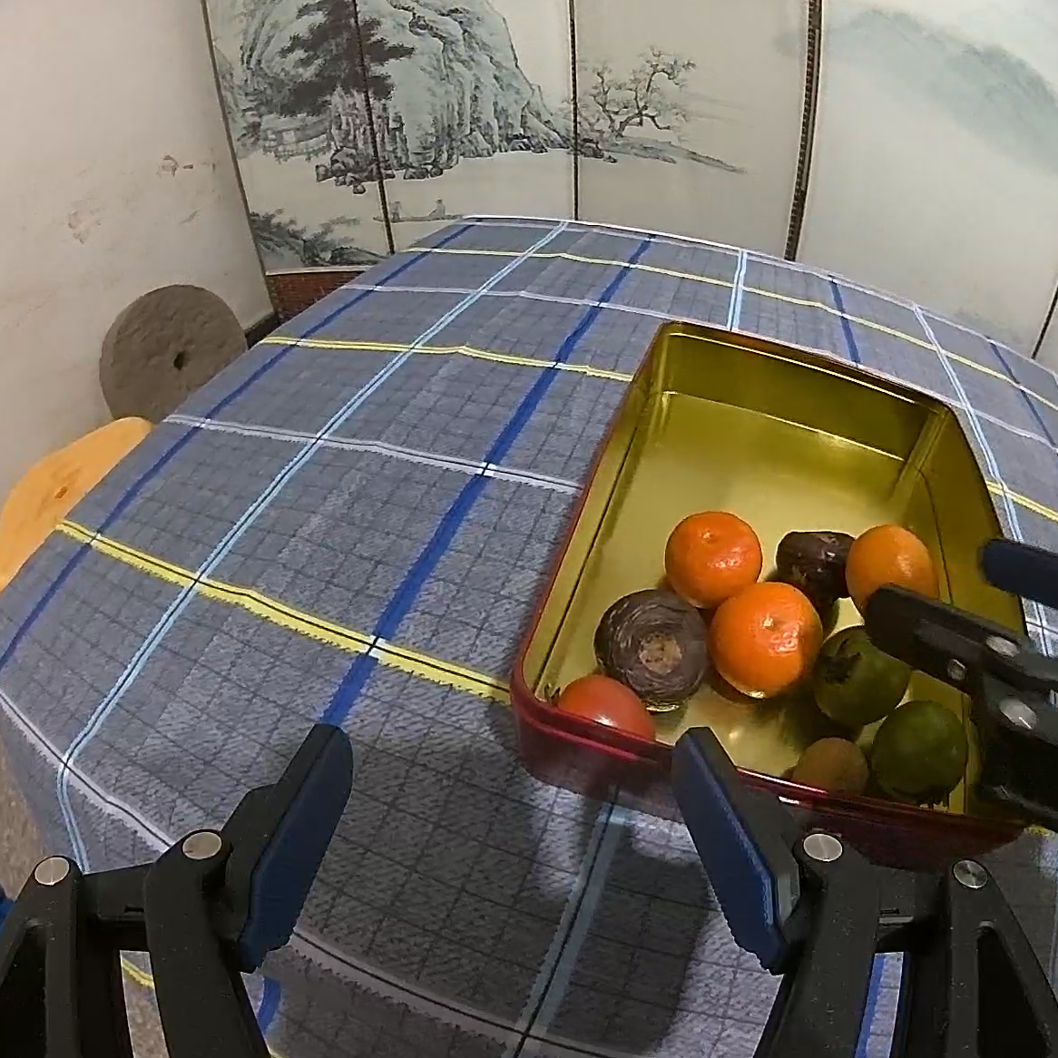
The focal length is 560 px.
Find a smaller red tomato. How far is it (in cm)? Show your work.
Pixel: (595, 698)
Edge pixels: (564, 686), (650, 716)
Size in pixels = √((650 - 564)² + (716 - 686)²) = 91 px
Physical size ≈ 2.8 cm
Distance = focal length × physical size / size in pixels = 560 × 2.8 / 91 = 17.2 cm
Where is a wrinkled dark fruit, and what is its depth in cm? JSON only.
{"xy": [651, 641], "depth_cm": 17.4}
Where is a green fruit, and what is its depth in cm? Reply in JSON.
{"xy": [862, 681], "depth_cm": 15.4}
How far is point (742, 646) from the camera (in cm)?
17.0
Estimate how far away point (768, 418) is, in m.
0.29
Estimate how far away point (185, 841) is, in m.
0.07
